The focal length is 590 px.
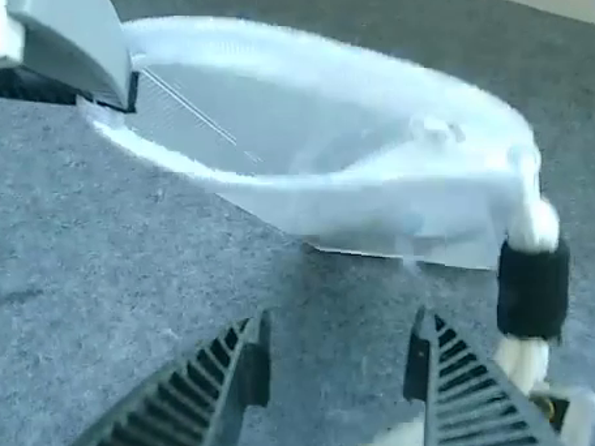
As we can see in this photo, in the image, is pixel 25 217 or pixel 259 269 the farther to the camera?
pixel 25 217

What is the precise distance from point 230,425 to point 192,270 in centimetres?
25.5

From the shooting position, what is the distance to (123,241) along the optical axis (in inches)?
15.08

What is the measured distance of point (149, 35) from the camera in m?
0.18

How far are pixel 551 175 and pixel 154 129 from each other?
0.26m

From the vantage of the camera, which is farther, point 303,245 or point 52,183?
point 52,183

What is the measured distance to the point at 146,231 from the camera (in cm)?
38.5

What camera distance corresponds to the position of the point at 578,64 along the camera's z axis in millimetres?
418

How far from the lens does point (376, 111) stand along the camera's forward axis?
0.16 meters

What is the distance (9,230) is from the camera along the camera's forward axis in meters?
0.41

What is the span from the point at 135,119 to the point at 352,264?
0.18 metres

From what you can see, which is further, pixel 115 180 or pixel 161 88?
pixel 115 180

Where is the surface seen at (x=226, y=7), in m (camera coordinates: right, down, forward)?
(-0.068, -0.207, 0.565)

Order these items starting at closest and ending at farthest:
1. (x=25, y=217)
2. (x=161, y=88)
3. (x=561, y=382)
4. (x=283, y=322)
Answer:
1. (x=161, y=88)
2. (x=561, y=382)
3. (x=283, y=322)
4. (x=25, y=217)

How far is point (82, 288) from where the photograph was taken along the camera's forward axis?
1.188ft

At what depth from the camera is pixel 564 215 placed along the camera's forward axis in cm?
33.4

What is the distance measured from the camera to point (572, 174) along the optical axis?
35.3 centimetres

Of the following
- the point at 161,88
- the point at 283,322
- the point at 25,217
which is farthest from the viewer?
the point at 25,217

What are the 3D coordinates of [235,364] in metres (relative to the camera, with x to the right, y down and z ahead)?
(-0.012, 0.027, 0.112)

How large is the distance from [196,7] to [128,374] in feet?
1.28

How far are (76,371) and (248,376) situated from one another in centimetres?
23.8

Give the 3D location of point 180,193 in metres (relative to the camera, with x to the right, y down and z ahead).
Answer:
(-0.080, -0.020, 0.403)

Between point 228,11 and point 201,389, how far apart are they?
1.675ft
